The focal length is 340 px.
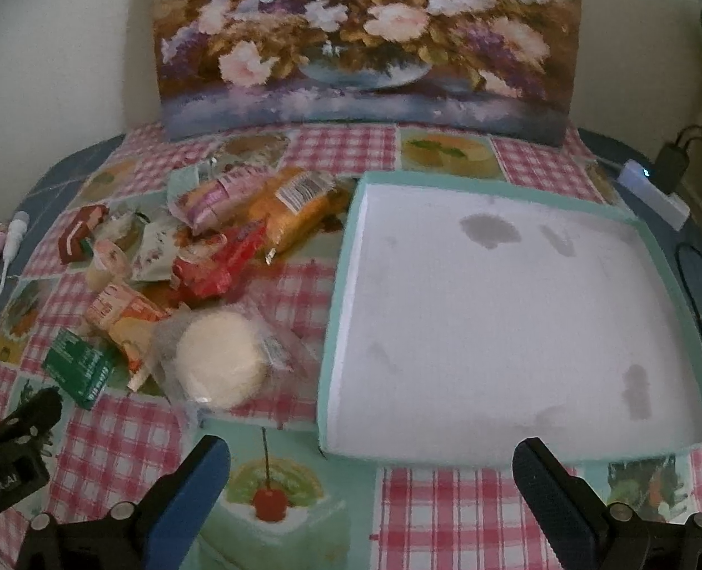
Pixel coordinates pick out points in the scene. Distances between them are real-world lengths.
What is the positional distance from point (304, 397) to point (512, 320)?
5.88 inches

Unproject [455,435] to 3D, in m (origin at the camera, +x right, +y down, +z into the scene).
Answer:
(0.059, 0.084, 0.173)

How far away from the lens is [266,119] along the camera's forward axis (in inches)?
17.12

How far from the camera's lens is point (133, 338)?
0.630ft

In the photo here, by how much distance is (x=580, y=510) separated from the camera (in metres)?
0.053

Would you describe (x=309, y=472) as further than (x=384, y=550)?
Yes

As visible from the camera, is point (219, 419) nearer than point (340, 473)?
No

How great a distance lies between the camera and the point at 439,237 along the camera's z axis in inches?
10.66

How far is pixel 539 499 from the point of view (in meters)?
0.071

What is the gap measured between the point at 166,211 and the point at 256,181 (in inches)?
4.94

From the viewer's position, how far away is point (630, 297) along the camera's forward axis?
225 mm

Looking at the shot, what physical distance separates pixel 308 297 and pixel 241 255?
5.9 cm

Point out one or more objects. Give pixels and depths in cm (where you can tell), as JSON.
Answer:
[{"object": "checked oilcloth", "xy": [473, 530], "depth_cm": 13.6}, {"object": "flower painting", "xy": [363, 36]}, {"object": "empty tray", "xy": [496, 301], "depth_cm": 22.9}]

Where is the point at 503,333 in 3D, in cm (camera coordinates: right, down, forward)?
(10.2, 3.0, 21.3)

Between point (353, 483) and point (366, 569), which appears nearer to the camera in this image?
point (366, 569)

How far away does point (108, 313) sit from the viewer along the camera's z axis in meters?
0.203

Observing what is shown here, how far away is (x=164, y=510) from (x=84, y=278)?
0.336 meters

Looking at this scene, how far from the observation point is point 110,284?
0.221 meters
